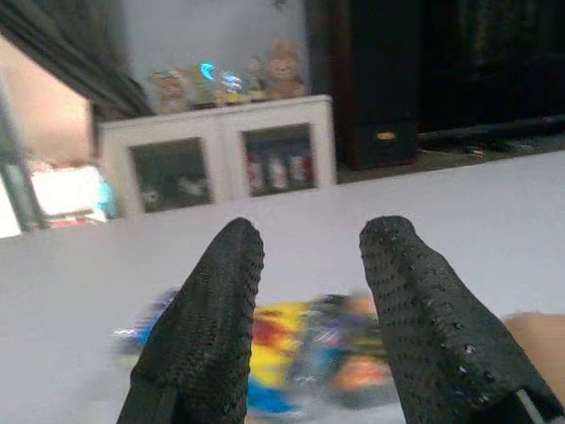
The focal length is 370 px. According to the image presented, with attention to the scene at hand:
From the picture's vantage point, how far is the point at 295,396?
24.7 cm

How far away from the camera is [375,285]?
9.5 cm

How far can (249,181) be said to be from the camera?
1.165 meters

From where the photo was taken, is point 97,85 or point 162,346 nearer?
point 162,346

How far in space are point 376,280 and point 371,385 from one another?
0.572 feet

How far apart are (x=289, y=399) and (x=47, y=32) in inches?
54.89

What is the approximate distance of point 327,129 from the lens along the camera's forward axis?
44.79 inches

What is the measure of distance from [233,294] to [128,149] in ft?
3.634

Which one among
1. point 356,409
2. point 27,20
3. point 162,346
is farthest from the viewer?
point 27,20

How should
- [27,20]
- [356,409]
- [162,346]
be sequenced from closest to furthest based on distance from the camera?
[162,346] → [356,409] → [27,20]

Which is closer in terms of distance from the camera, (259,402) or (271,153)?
(259,402)

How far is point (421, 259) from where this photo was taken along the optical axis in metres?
0.074

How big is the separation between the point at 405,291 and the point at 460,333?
0.016 metres

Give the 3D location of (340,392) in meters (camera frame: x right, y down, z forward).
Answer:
(0.038, 0.120, 0.244)

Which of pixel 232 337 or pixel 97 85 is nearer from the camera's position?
pixel 232 337

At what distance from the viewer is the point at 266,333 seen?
295 millimetres

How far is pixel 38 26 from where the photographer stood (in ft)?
3.824

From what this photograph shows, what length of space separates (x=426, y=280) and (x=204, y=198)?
3.724 ft

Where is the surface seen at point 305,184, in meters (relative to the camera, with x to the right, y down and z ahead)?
(0.072, -0.091, 1.215)

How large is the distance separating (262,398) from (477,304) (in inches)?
8.39

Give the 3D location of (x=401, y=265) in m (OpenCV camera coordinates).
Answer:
(0.025, 0.011, 0.077)

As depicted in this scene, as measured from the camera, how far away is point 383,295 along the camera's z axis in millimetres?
88

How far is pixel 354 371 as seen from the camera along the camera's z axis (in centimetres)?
23.7
